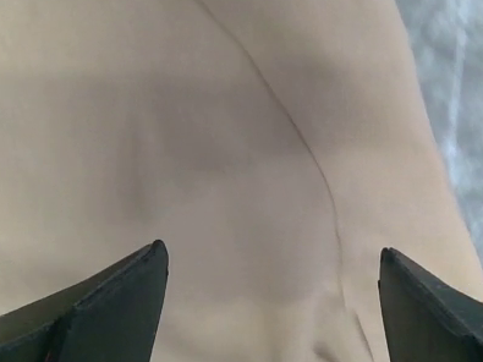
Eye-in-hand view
Give me the range from the camera to the tan cloth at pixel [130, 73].
a: 33.6 centimetres
b: 16.9 centimetres
b: 16.9 centimetres
Which direction and how far sideways to align the fingertips with the tan cloth?
a: left by 5.2 centimetres
b: right by 5.2 centimetres
a: left by 5.2 centimetres
